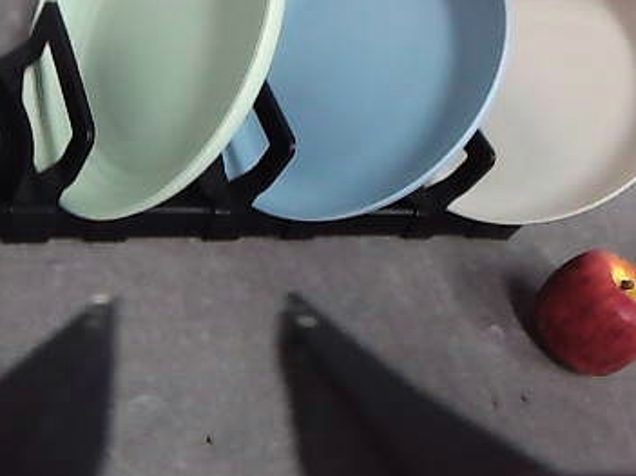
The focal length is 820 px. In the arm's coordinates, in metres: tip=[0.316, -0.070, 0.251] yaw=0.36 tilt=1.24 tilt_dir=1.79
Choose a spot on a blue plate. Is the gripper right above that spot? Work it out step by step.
Blue plate: pixel (390, 55)
Going straight down, the gripper lands: below the picture
Error right in the picture ≈ 0.167 m
Error up in the picture ≈ 0.327 m
Picture right, in the arm's axes = (cos(yaw), sin(yaw)) = (cos(0.36), sin(0.36)) = (0.936, 0.352)
Picture up, in the arm's axes = (-sin(yaw), cos(yaw)) = (-0.352, 0.936)
Move = error right × picture right + error up × picture up = 0.167 × (0.936, 0.352) + 0.327 × (-0.352, 0.936) = (0.041, 0.365) m
New position = tip + move = (0.316, -0.070) + (0.041, 0.365) = (0.357, 0.295) m
Length of the move = √(0.041² + 0.365²) = 0.367 m
Lined up (within 0.02 m)? 0.367 ≥ 0.02, so no
